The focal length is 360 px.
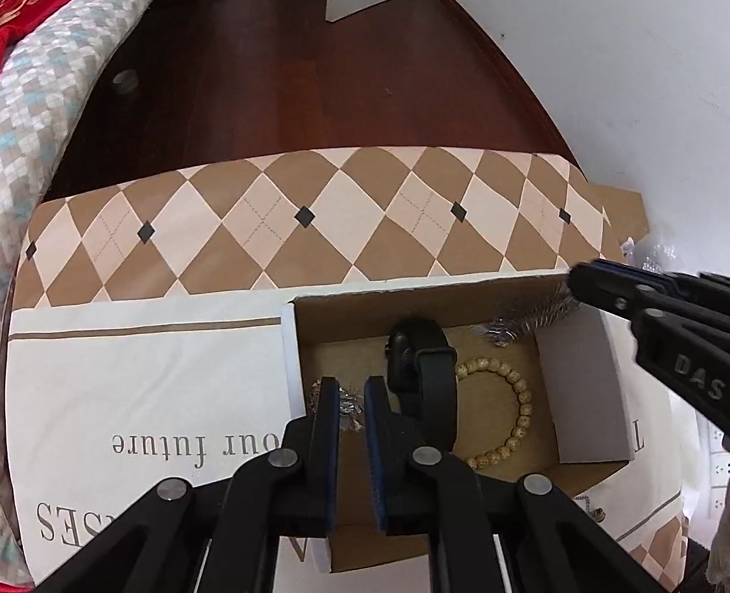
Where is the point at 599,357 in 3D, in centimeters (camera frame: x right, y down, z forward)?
(14.4, 3.7, 18.4)

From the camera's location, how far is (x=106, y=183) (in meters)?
0.733

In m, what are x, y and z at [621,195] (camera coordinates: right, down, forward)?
(0.598, -0.230, 0.655)

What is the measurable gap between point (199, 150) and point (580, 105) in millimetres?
1114

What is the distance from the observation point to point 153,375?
0.640 ft

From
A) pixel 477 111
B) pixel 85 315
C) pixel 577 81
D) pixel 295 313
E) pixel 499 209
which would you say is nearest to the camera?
pixel 295 313

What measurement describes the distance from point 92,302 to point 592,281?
30.5 centimetres

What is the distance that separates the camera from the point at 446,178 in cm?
29.1

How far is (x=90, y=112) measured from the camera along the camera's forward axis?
0.811 metres

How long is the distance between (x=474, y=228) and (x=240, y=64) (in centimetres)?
111.3

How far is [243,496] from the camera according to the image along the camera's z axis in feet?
0.203

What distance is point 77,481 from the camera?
15.6 centimetres

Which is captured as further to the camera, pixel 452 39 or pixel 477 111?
pixel 452 39

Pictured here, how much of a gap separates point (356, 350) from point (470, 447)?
9.9cm

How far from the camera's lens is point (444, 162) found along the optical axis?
11.73 inches

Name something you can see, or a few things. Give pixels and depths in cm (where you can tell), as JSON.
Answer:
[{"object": "thin silver metal chain", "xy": [350, 409]}, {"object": "open brown cardboard box", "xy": [586, 472], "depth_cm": 16.9}]

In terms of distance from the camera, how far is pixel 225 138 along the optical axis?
0.834 meters

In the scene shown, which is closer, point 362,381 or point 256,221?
point 362,381
